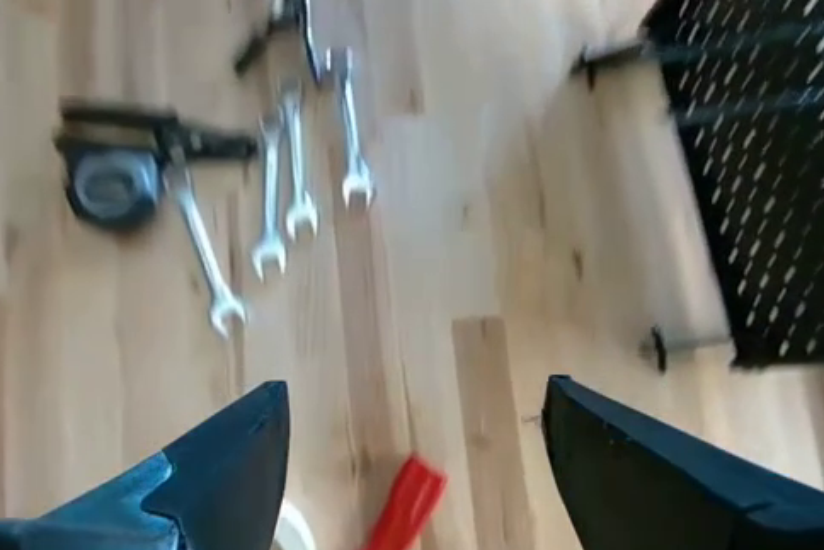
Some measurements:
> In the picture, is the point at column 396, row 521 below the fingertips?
yes
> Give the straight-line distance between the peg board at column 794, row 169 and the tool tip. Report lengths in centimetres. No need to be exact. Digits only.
39
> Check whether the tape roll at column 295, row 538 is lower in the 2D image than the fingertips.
yes
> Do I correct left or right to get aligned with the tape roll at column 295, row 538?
left
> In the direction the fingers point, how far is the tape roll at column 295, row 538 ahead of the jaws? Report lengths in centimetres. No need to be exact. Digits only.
21
